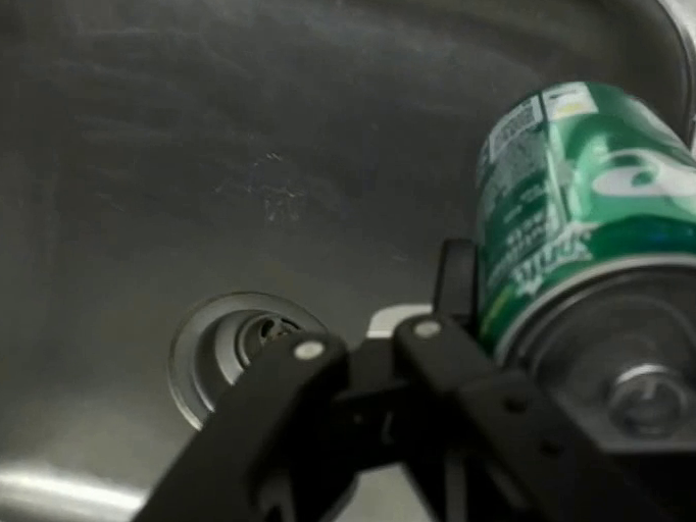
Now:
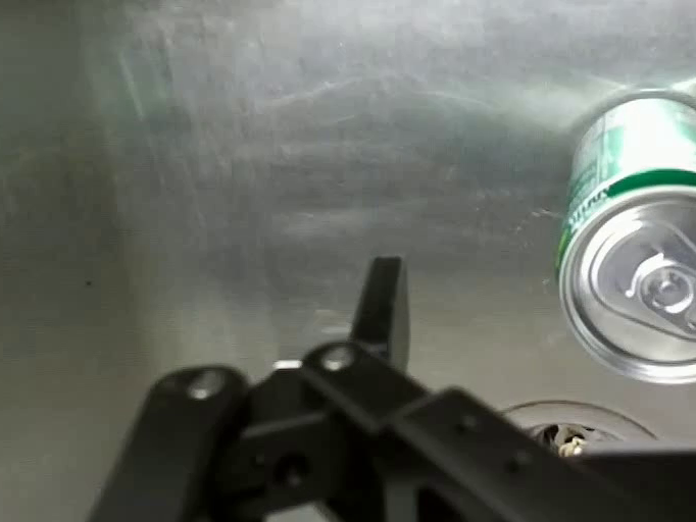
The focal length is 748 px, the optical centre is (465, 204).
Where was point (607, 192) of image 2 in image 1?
moved
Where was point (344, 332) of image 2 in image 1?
[114, 210]
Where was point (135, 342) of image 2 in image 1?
out of view
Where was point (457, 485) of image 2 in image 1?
on the gripper
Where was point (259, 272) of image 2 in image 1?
[56, 153]
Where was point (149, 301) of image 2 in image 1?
out of view
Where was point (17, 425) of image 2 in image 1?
out of view
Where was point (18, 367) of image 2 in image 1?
out of view
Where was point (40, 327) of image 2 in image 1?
out of view
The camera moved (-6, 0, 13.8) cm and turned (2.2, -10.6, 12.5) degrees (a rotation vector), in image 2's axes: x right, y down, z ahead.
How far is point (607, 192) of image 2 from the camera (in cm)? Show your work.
Match in image 1: it moved, so can't triangulate
Depth ≈ 18.8 cm
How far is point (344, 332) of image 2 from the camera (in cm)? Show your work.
Match in image 1: (114, 210)
Lens distortion: small
With the camera's turn undone = (114, 210) rotated by (-2.2, 10.6, -12.5) degrees = (281, 294)
Disparity in x = 281 − 344 = -63 px
Pixels from centre = 281 − 465 = -184 px
Depth = (focal length × move right − pixels from centre × move ahead) / disparity = (748 × (-6) − (-184) × 13.8) / (-63) = (-4488 − (-2539.2)) / (-63) = -1948.8 / (-63) = 30.9 cm
